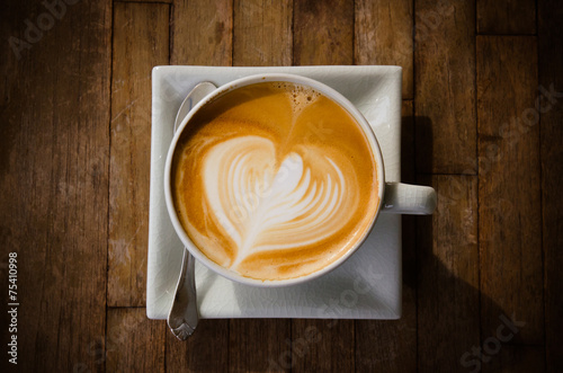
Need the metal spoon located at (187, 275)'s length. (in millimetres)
Approximately 143 mm
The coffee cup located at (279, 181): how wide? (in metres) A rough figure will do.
Approximately 0.11 m
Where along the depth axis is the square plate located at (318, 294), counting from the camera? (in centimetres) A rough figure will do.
Approximately 29 cm
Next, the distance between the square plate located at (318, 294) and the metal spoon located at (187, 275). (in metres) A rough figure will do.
Approximately 0.07 m
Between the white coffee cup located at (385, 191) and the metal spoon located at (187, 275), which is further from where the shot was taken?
The metal spoon
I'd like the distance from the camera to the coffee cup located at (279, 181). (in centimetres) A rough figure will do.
Approximately 26 cm
